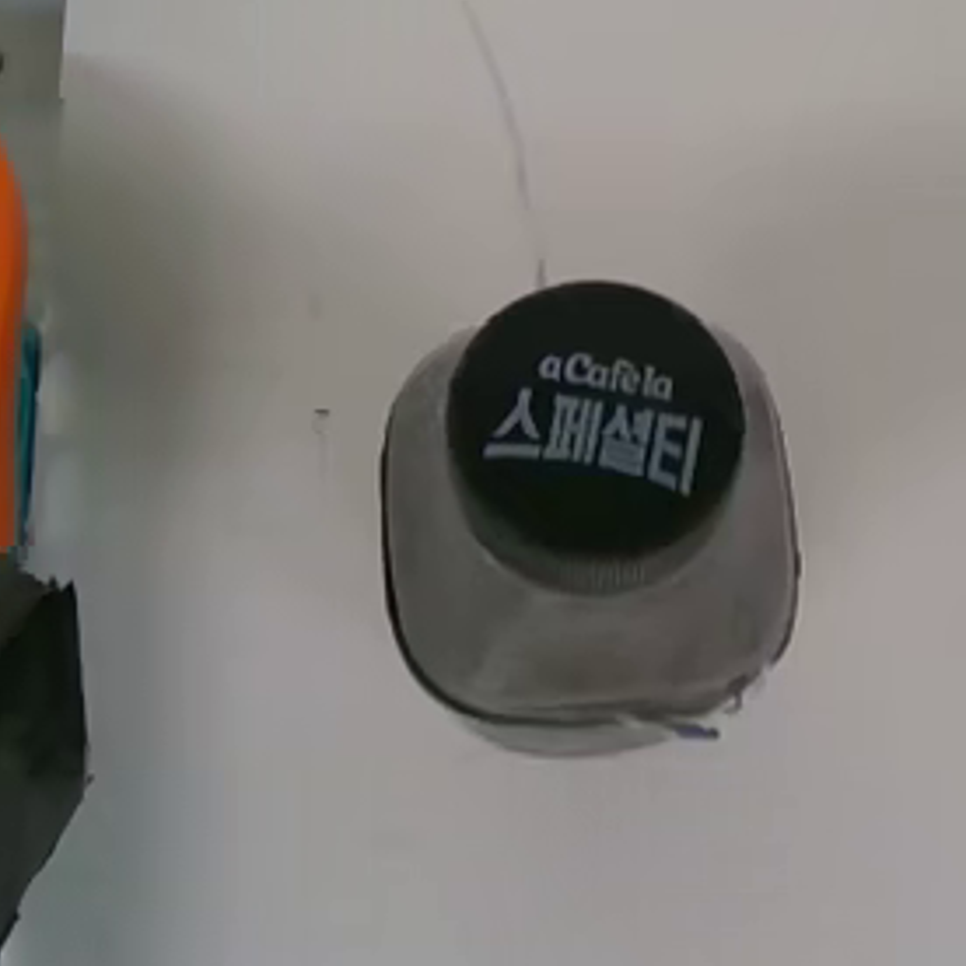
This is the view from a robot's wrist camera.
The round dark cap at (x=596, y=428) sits 17 centimeters from the camera.
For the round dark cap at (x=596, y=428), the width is 4 centimeters.
